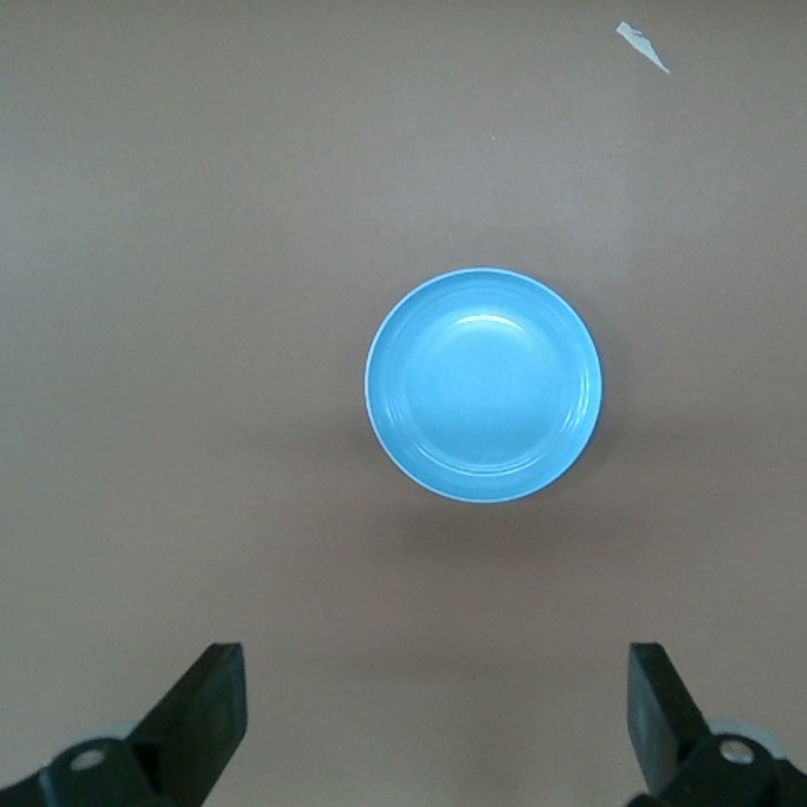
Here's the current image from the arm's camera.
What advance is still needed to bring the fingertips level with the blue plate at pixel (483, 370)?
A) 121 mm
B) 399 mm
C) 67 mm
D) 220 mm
B)
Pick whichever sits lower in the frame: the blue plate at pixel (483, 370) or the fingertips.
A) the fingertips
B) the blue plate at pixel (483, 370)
A)
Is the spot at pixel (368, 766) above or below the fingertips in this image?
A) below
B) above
A)
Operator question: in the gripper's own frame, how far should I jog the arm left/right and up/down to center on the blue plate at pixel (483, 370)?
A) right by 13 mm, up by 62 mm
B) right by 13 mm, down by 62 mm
A)
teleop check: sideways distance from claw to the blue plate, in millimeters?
Right by 13 mm.
